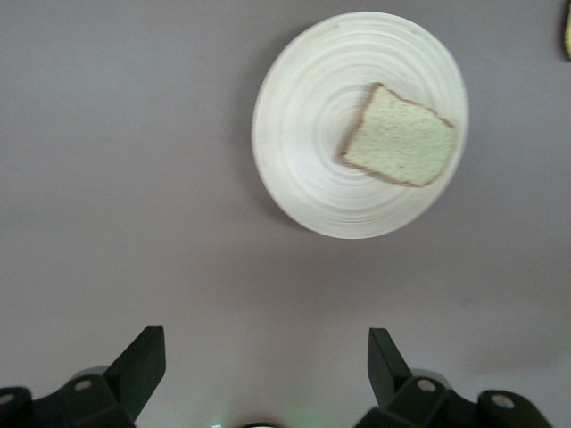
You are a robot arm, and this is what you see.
depth of the plate
18.4 in.

Tell me the width of the bread seen at (401, 142) in the real world.
5.5 in.

